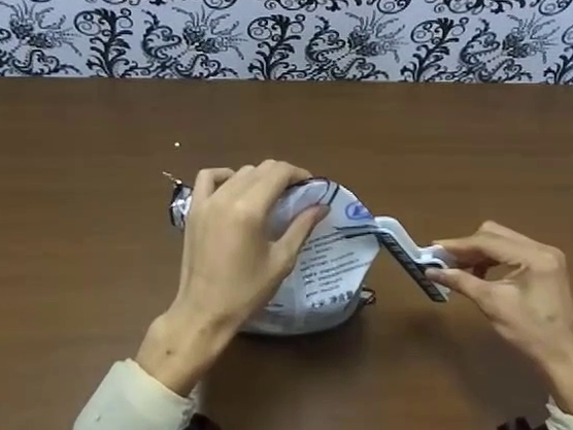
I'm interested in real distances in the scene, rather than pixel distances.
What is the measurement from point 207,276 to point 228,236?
32mm

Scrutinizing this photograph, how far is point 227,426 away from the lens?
19.22 inches

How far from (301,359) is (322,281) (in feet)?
0.389

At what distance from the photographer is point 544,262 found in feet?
1.407

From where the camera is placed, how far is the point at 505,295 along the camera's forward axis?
1.459 ft

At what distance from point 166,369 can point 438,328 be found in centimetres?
32.3

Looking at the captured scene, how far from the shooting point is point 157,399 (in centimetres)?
34.7

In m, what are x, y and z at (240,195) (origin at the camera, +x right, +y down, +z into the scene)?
(-0.033, -0.013, 0.377)

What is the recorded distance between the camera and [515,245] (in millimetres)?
445

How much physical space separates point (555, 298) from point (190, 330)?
28.1cm

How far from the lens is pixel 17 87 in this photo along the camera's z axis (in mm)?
788

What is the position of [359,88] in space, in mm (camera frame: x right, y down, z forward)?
(113, -199, 847)

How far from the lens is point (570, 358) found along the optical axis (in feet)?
1.381

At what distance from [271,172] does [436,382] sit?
292 millimetres

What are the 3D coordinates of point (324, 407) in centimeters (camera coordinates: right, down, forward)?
(3.5, 18.0, 51.0)

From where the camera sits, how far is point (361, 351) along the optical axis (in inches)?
21.66

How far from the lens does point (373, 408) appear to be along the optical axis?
0.515m
